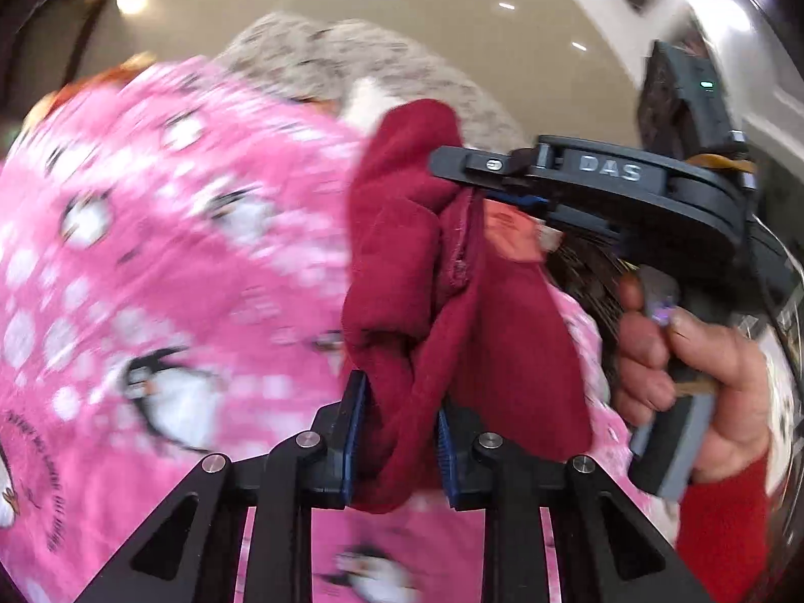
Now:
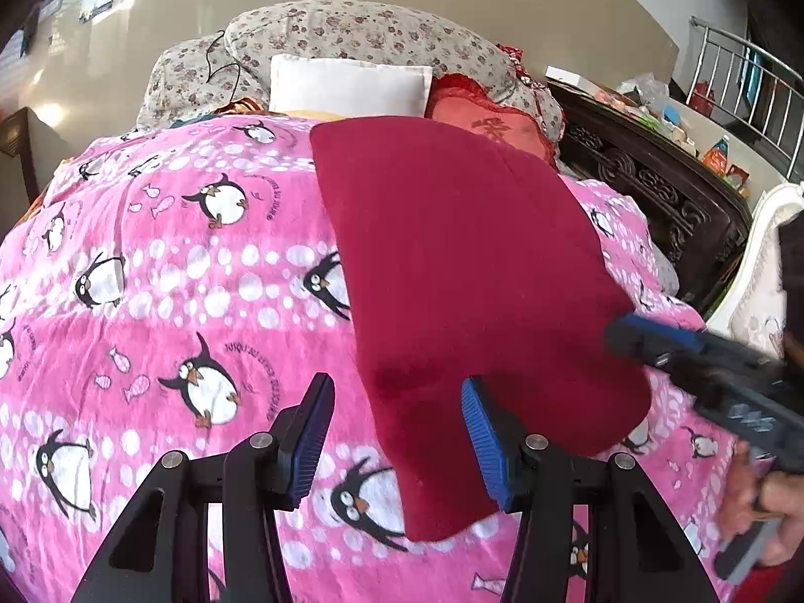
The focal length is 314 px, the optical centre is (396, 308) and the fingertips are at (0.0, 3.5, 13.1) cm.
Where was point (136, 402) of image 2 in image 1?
[282, 350]
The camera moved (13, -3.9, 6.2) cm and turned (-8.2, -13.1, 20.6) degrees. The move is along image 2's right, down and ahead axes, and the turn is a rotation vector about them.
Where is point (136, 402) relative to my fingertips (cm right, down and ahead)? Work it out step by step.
In image 1: (282, 350)
Lens distortion: too large to triangulate
Estimated depth ~ 12.7 cm
Right of the camera ~ -14.9 cm
Down from the camera ~ 5.4 cm
Offset = (right, down, depth) - fingertips = (-14.9, 5.4, 12.7) - (0.0, 3.5, 13.1) = (-14.9, 1.9, -0.4) cm
Between the fingers? no
